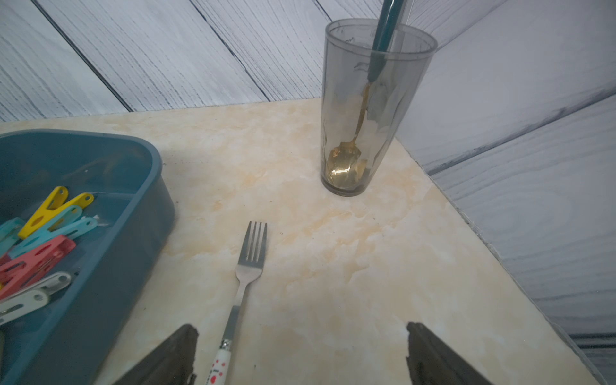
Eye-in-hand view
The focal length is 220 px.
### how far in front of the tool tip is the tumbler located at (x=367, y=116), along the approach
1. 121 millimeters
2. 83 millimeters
1.

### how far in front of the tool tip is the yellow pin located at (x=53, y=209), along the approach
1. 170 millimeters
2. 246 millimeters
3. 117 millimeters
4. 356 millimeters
3.

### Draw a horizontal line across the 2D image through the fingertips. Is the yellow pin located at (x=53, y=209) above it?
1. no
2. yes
2.

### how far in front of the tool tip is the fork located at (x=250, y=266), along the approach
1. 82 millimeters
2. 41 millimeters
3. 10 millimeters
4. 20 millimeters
1.

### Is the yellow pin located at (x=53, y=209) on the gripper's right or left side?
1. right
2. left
2.

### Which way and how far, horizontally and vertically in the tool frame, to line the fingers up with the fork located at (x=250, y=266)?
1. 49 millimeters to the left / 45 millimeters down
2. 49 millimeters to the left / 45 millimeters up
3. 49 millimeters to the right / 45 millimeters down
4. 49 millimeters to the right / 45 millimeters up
1.

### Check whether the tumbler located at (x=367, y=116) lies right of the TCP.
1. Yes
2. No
1.

